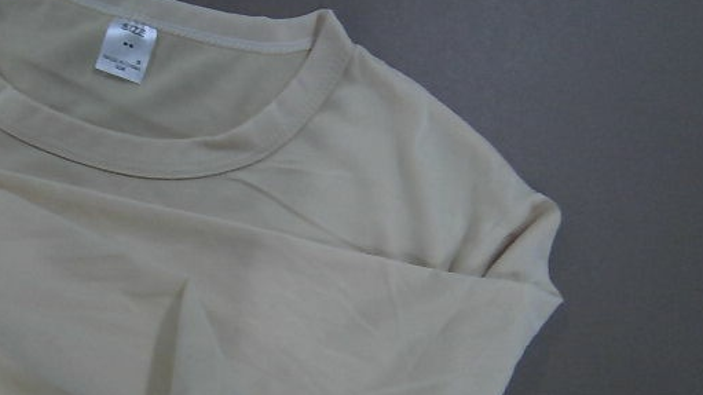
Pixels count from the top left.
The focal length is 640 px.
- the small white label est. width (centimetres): 2.0
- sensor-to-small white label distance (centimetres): 28.7
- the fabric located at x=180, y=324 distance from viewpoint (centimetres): 27.2
